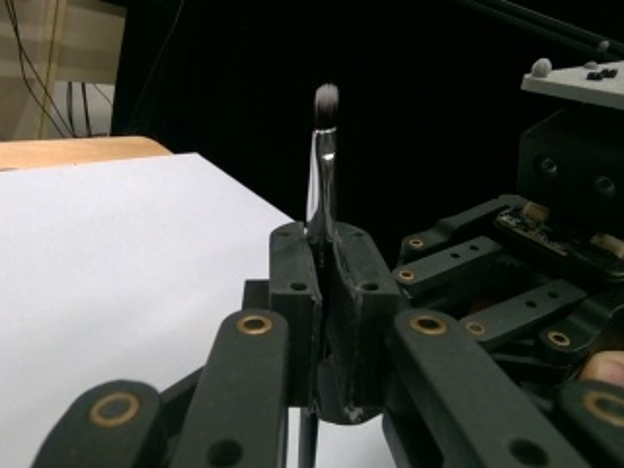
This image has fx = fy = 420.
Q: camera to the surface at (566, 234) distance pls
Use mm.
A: about 164 mm
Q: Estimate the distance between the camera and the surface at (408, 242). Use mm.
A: about 171 mm
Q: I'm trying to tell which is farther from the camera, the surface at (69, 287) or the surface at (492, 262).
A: the surface at (69, 287)
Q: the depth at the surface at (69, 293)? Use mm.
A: about 300 mm
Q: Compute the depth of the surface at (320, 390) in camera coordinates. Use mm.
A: about 95 mm
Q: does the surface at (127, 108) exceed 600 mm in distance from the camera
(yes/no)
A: yes
